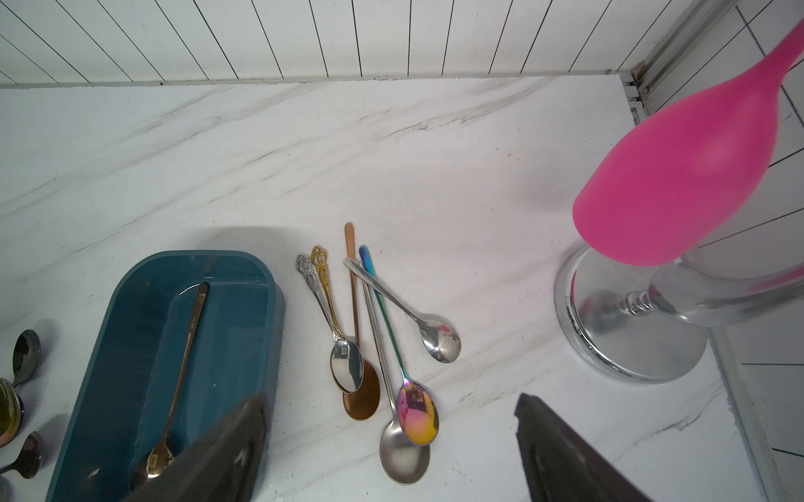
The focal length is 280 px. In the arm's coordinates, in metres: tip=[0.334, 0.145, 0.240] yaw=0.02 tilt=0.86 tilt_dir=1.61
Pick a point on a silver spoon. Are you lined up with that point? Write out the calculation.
Silver spoon: pixel (439, 335)
Where the gripper would land if lowered straight down: (396, 389)
Offset right in the picture ≈ 0.048 m
Offset up in the picture ≈ 0.052 m
Picture right, in the arm's axes = (cos(yaw), sin(yaw)) = (cos(0.02), sin(0.02)) = (1.000, 0.020)
Picture up, in the arm's axes = (-sin(yaw), cos(yaw)) = (-0.020, 1.000)
Move = offset right · picture right + offset up · picture up = 0.048 · (1.000, 0.020) + 0.052 · (-0.020, 1.000) = (0.047, 0.053) m
Target = tip + move = (0.334, 0.145) + (0.047, 0.053) = (0.381, 0.198) m
Length of the move = √(0.047² + 0.053²) = 0.071 m
Lined up (within 0.02 m)? 0.071 ≥ 0.02, so no
